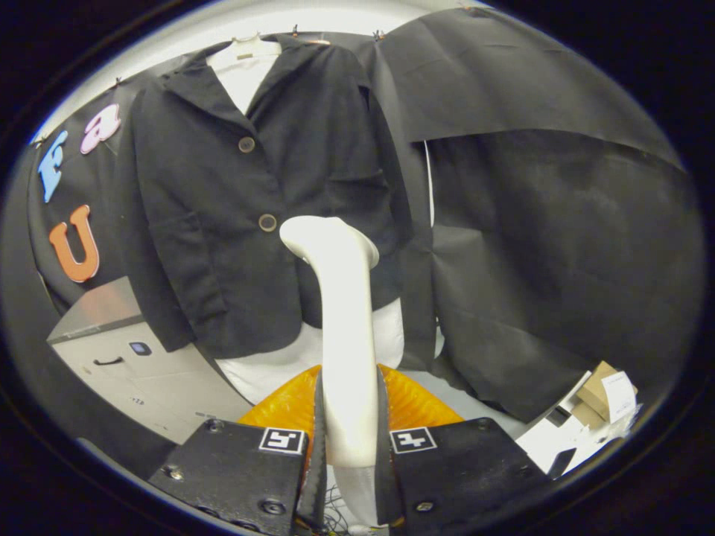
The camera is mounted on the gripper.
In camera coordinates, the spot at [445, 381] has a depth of 130.7 centimetres.
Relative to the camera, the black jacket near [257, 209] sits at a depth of 28.0 centimetres.
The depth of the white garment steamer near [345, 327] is 12.7 centimetres.
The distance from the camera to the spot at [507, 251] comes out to 70.4 centimetres.
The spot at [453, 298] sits 100.0 centimetres from the camera.
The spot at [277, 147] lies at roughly 27.0 centimetres from the camera.
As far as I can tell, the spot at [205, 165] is 23.6 centimetres from the camera.
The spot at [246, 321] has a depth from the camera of 30.6 centimetres.
